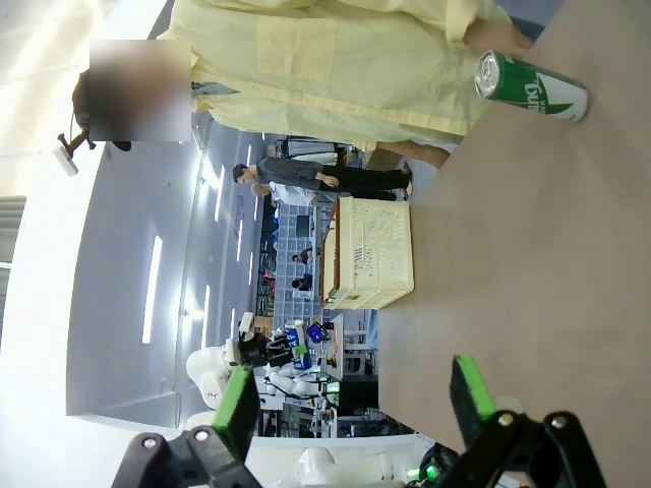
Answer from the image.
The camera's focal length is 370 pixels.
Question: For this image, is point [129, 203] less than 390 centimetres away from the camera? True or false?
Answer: true

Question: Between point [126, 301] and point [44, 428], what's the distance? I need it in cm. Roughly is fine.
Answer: 145 centimetres

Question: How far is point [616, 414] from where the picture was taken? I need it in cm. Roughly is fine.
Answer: 26 centimetres

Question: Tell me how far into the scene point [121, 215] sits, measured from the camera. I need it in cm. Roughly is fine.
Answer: 283 centimetres

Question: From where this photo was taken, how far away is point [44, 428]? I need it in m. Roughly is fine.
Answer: 1.59 metres

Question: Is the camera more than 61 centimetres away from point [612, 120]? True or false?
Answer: false

